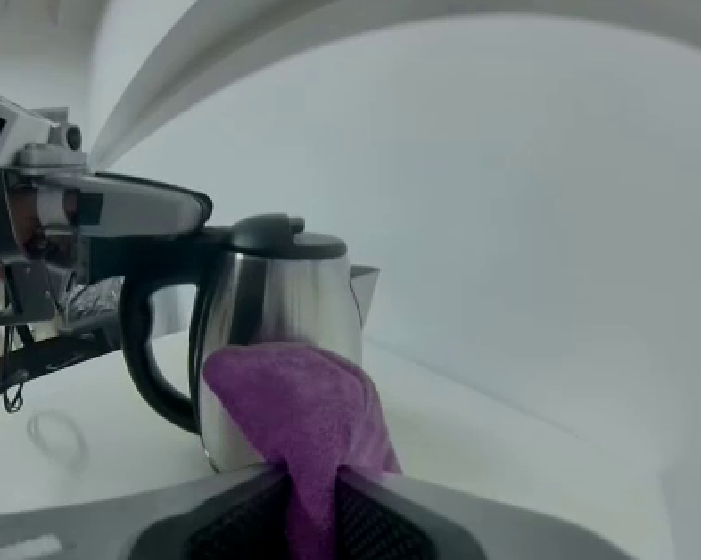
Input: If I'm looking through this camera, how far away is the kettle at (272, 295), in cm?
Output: 17.6 centimetres
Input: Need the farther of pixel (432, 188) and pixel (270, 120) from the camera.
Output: pixel (270, 120)
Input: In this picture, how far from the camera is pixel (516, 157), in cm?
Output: 35.6 centimetres
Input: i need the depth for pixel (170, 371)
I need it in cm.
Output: 37.0 centimetres
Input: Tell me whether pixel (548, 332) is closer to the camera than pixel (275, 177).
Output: yes
